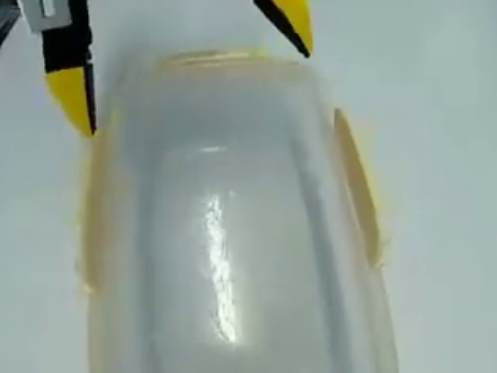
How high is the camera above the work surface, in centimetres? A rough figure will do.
18 cm
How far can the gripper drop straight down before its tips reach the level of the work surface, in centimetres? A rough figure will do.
4 cm
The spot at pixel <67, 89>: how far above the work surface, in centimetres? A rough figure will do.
7 cm
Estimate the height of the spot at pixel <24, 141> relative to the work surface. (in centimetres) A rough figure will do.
0 cm
